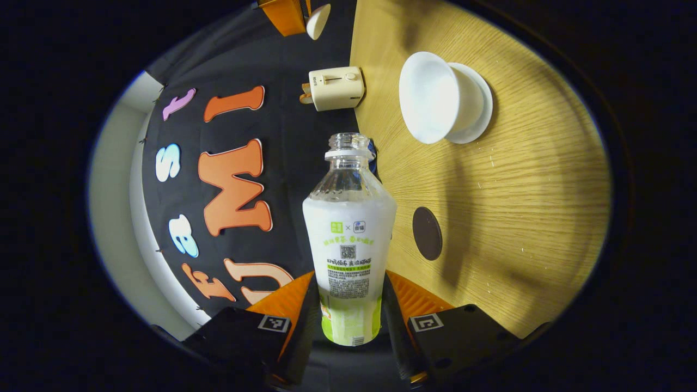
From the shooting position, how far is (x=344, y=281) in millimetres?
91

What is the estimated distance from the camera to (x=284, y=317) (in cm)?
6.3

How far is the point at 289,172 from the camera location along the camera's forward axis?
549 mm

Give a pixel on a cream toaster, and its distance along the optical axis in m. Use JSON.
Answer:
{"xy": [334, 88], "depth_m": 0.380}

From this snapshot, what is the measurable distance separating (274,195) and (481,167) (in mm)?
553

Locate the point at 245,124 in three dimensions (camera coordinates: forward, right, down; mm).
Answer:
(518, -386, -319)

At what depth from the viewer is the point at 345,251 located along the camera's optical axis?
87mm

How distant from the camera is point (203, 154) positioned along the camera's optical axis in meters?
0.492

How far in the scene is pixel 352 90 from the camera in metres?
0.390

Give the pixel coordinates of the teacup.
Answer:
[430, 98]

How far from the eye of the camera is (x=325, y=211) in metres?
0.085

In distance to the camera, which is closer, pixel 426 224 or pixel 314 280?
pixel 314 280

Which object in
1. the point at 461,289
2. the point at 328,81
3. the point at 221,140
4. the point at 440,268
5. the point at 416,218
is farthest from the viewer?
the point at 221,140

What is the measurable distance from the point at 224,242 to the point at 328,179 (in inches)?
26.08

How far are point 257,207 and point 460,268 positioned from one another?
22.45 inches

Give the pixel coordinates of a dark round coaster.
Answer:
(427, 232)

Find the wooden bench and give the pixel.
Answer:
(517, 207)

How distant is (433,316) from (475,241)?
109 mm

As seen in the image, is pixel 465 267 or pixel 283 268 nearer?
pixel 465 267

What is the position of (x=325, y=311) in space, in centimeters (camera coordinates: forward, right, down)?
(10.4, -1.6, 9.6)

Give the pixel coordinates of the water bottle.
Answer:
(348, 239)

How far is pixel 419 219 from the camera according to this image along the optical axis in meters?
0.264
